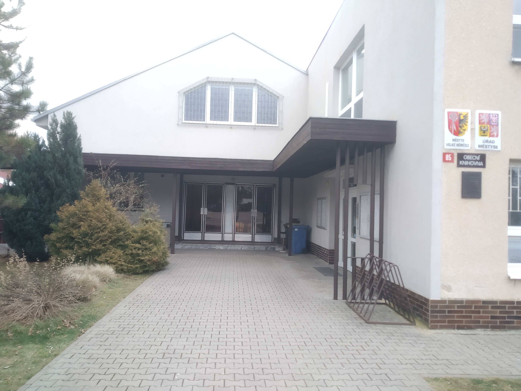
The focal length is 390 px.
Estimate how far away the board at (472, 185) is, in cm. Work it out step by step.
Endpoints: (471, 171), (471, 198)
Physical size ≈ 40.0 cm
Size in pixels = 198 − 171 = 27 px
Depth = focal length × physical size / size in pixels = 390 × 40.0 / 27 = 577.8 cm
